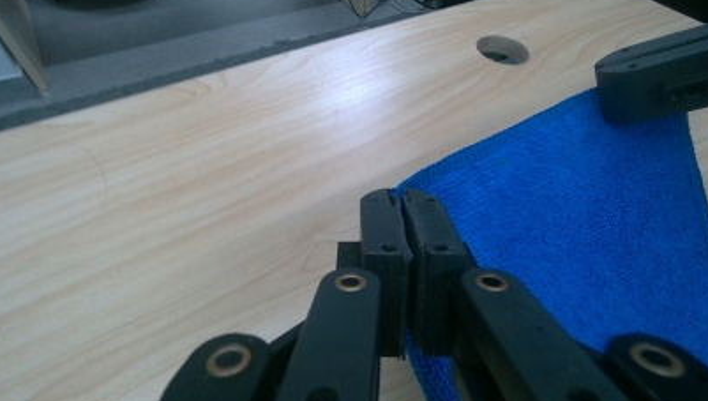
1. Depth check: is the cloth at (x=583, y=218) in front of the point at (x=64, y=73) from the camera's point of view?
Yes.
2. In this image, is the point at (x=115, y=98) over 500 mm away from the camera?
Yes.
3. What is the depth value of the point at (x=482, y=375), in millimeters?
66 mm.
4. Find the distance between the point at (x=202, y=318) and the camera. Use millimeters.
182 mm.
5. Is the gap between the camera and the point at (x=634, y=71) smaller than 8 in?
Yes.
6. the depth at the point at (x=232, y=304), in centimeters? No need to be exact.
19 cm.
